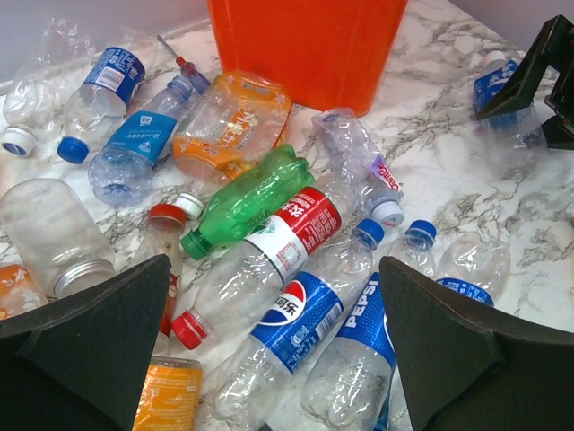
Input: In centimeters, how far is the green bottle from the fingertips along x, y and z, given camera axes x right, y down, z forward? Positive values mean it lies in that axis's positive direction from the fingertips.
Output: (-4.1, -3.5, 21.8)
